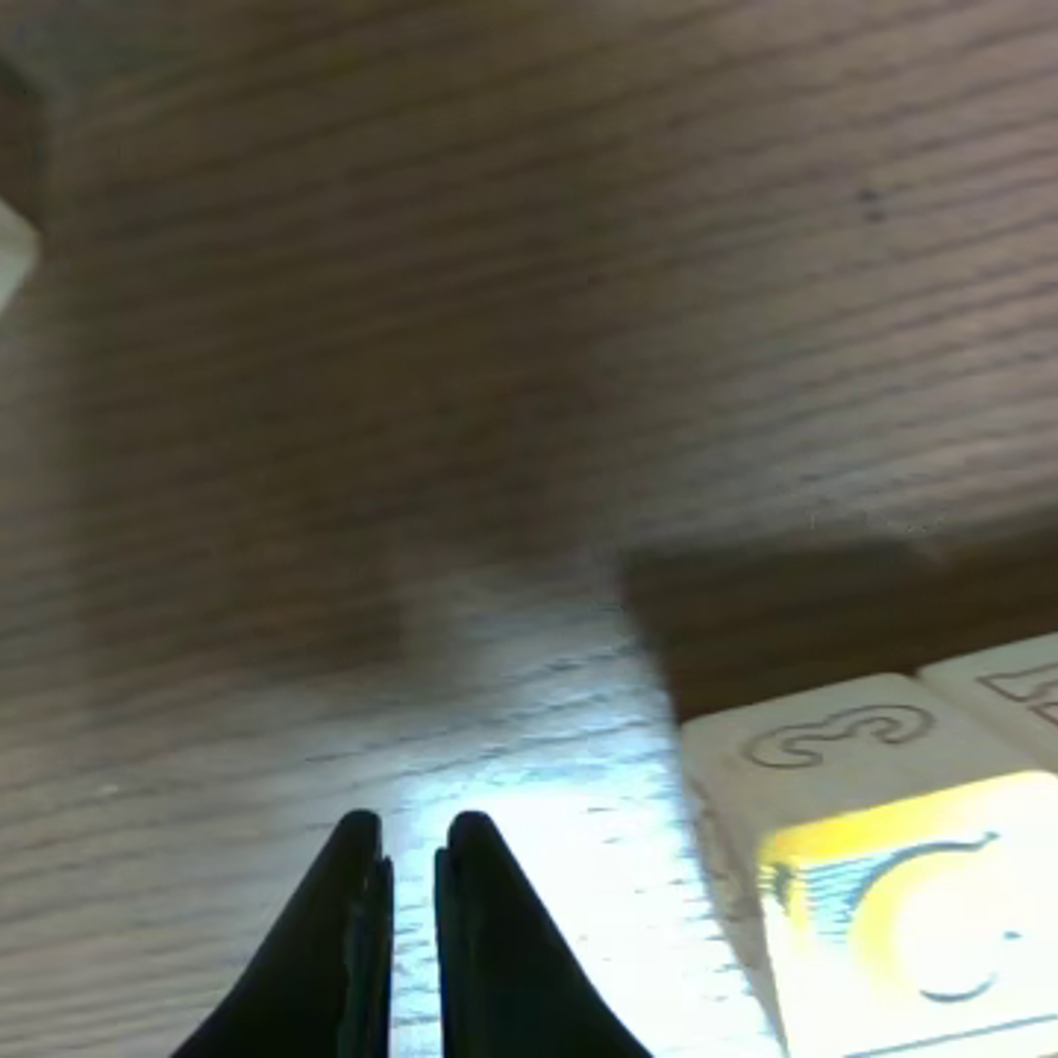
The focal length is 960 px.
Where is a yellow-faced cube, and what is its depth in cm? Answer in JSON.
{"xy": [886, 812], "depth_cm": 9.0}
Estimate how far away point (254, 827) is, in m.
0.124
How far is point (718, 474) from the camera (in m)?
0.115
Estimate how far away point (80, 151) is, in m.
0.111
